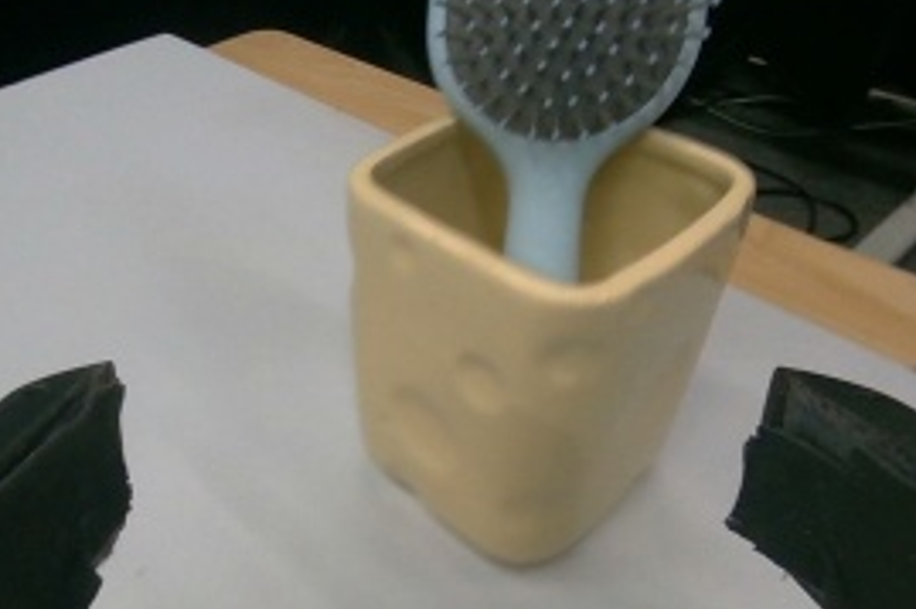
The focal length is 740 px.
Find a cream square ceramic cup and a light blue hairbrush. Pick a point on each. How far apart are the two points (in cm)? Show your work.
Cream square ceramic cup: at (522, 372), depth ≈ 17.1 cm
Light blue hairbrush: at (563, 32), depth ≈ 18.8 cm
Offset in the image plane ≈ 8.8 cm
Depth offset = 18.8 − 17.1 = 1.7 cm
Distance = √(offset in the image plane² + depth offset²) = √(8.8² + 1.7²) = 9.0 cm
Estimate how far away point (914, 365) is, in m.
0.32
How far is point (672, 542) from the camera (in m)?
0.24
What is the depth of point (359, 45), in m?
1.50
